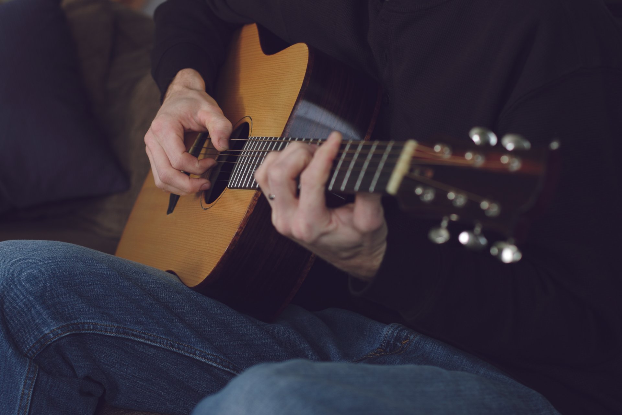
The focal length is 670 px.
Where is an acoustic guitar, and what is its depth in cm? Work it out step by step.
Position in the image: (309, 112)
Edges: (135, 205), (555, 146)
Apparent size = sqrt((555 - 135)^2 + (205 - 146)^2) = 424 px
Physical size ≈ 70.2 cm
Distance from the camera = focal length * physical size / apparent size = 670 * 70.2 / 424 = 110.9 cm
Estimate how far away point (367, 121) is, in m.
1.12
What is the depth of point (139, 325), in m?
1.03
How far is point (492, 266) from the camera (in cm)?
92.6
